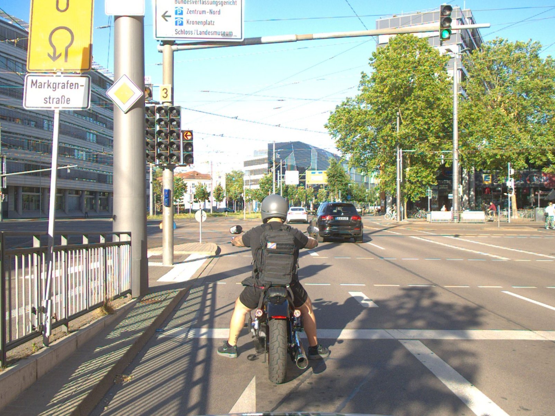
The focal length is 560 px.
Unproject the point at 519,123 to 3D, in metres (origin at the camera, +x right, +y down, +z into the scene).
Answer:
(28.43, -9.51, 66.23)

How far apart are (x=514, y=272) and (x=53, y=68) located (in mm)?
11891

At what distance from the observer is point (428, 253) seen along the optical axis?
18664 mm

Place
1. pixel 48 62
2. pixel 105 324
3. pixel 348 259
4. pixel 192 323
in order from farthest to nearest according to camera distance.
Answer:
pixel 348 259, pixel 192 323, pixel 105 324, pixel 48 62

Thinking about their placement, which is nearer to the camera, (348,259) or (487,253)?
(348,259)

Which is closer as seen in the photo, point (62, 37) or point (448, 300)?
point (62, 37)

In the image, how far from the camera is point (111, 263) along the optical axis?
7.11m

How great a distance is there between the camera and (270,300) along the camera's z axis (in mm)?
4917

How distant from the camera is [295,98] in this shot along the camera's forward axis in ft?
75.8

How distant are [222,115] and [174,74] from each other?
12241mm

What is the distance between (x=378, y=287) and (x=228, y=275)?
3.36m

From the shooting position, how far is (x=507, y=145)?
197 feet

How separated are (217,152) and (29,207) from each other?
153 ft

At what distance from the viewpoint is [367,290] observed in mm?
10270

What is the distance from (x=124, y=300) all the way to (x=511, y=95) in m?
61.7

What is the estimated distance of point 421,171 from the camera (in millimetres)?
62586

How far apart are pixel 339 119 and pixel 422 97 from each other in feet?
31.4

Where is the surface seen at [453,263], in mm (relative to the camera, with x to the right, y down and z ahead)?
(4887, 1481, 15625)

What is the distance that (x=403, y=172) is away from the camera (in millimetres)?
64316

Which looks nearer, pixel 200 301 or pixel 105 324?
pixel 105 324

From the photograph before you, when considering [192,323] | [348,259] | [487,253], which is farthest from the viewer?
[487,253]

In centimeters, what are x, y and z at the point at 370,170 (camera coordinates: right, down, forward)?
(1083, -417, 6553)

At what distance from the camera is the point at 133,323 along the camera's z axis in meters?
6.70
